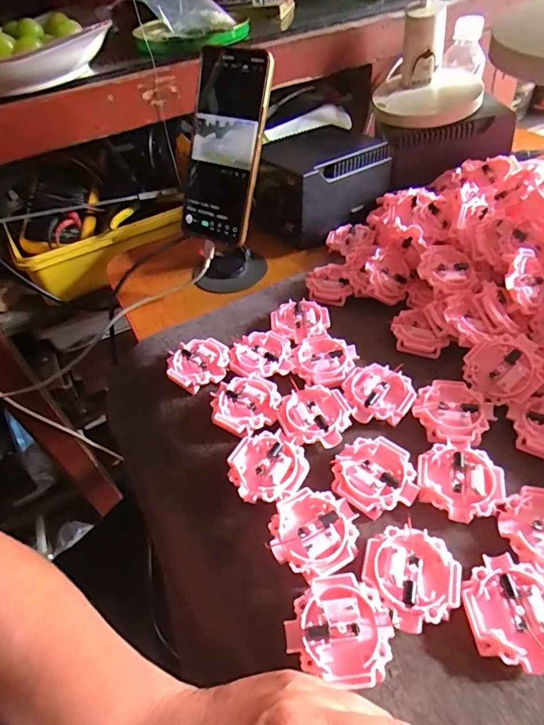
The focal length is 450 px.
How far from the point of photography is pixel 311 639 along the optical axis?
0.779ft

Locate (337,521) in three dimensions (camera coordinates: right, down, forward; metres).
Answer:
(0.041, 0.099, 0.281)

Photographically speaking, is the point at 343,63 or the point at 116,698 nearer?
the point at 116,698

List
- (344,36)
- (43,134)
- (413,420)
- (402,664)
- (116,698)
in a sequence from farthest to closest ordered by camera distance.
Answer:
(344,36) → (43,134) → (413,420) → (402,664) → (116,698)

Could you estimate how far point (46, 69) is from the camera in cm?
40.6

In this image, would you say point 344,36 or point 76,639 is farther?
point 344,36

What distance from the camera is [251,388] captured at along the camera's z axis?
0.356 meters

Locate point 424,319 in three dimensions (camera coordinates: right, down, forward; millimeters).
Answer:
(134, -38, 396)

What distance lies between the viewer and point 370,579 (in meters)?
0.256

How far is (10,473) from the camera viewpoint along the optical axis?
3.001 ft

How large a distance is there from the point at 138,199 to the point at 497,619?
595mm

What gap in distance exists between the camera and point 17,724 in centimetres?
21.6

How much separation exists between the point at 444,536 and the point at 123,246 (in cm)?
49.8

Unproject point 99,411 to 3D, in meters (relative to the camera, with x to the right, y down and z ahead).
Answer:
(-0.298, 0.084, 0.775)

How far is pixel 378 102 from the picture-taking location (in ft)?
1.870

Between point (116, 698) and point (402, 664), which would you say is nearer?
point (116, 698)

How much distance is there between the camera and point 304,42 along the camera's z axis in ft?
1.765

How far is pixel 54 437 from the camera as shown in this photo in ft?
2.265

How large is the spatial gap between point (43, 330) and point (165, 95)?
0.457m

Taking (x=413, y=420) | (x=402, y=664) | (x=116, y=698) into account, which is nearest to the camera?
(x=116, y=698)

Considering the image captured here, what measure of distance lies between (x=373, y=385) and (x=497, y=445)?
0.096 meters

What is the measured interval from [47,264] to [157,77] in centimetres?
24.6

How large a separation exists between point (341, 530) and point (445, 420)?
111mm
